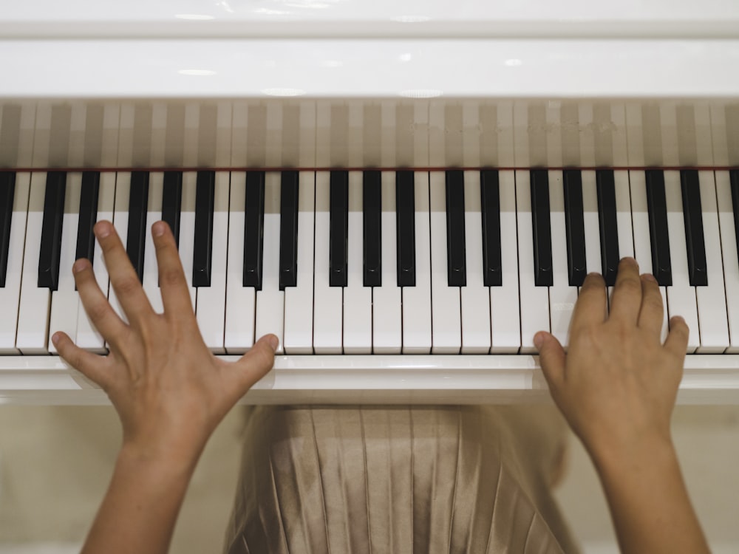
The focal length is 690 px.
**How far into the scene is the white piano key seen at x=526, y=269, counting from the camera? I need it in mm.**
556 millimeters

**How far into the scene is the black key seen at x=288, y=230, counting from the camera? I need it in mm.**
555 millimeters

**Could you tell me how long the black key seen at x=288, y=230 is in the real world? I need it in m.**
0.096 meters

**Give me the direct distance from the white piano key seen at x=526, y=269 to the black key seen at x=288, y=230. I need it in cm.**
19.5 centimeters

